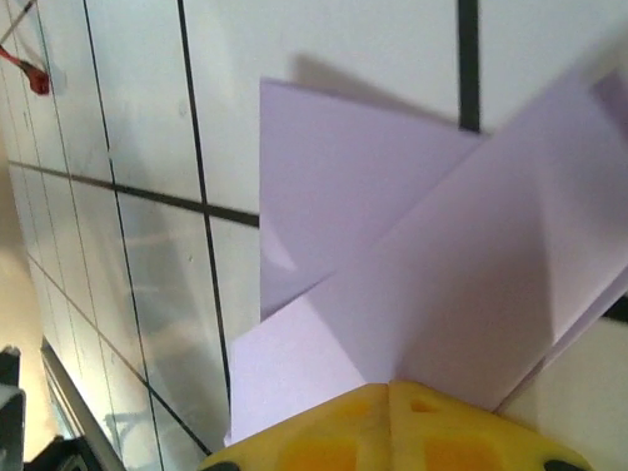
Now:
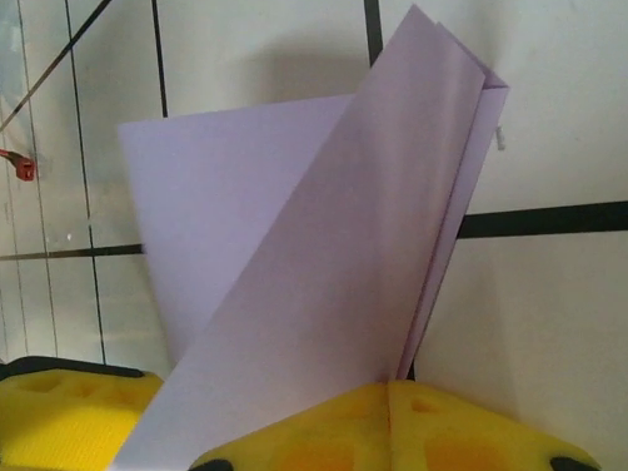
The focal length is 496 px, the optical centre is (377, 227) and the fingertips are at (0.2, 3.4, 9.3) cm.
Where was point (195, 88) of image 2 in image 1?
[222, 34]
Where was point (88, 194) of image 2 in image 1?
[106, 125]
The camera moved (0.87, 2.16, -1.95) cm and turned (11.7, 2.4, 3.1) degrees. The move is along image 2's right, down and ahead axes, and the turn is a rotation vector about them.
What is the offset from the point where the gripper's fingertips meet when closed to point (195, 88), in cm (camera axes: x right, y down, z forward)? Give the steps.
Match in image 1: (222, 34)
Lens distortion: small
Without the rotation = (222, 34) rotated by (-11.7, -2.4, -3.1) degrees = (201, 150)
Shift in y = 150 − 88 = 62 px
Pixels from centre = 150 − 227 = -77 px
Depth = (focal length × move down − pixels from centre × move ahead) / shift = (496 × 2.16 − (-77) × (-1.95)) / 62 = (1071.36 − 150.15) / 62 = 921.21 / 62 = 14.9 cm
Right of the camera = (x − centre x) × depth / focal length = (195 − 377) × 14.9 / 496 = -5.5 cm
Down from the camera = (y − centre y) × depth / focal length = (88 − 227) × 14.9 / 496 = -4.2 cm
From the fingertips = (right, down, depth) − fingertips = (-5.5, -4.2, 14.9) − (0.2, 3.4, 9.3) = (-5.7, -7.6, 5.6) cm
Would closing now pinch that exact spot? no
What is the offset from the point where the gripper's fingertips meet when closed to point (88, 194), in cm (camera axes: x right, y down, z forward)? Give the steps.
Match in image 1: (106, 125)
Lens distortion: small
Without the rotation = (106, 125) rotated by (-11.7, -2.4, -3.1) degrees = (81, 242)
Shift in y = 242 − 194 = 48 px
Pixels from centre = 242 − 227 = 15 px
Depth = (focal length × move down − pixels from centre × move ahead) / shift = (496 × 2.16 − 15 × (-1.95)) / 48 = (1071.36 − (-29.25)) / 48 = 1100.61 / 48 = 22.9 cm
Right of the camera ≈ -13.5 cm
Down from the camera ≈ -1.5 cm
From the fingertips = (right, down, depth) − fingertips = (-13.5, -1.5, 22.9) − (0.2, 3.4, 9.3) = (-13.7, -4.9, 13.6) cm
Would closing now pinch that exact spot? no
